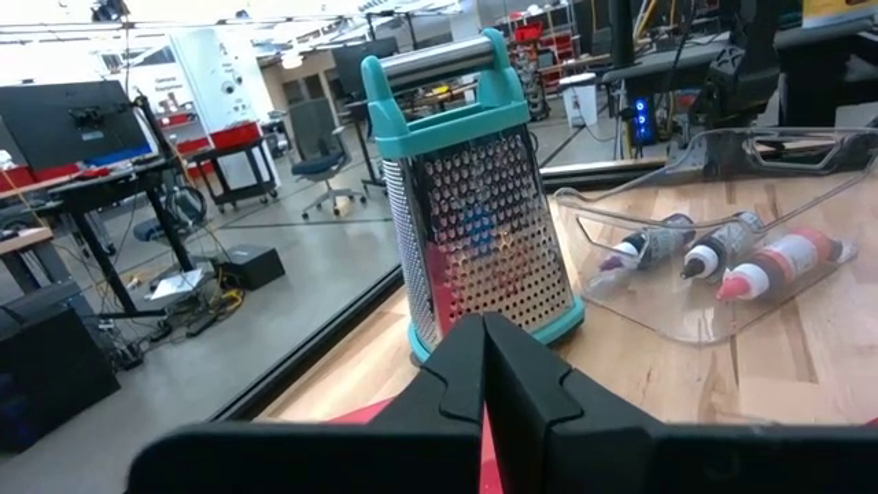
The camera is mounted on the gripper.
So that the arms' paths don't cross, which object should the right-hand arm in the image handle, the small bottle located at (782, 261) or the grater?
The small bottle.
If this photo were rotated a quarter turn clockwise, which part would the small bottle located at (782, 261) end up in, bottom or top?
Bottom.
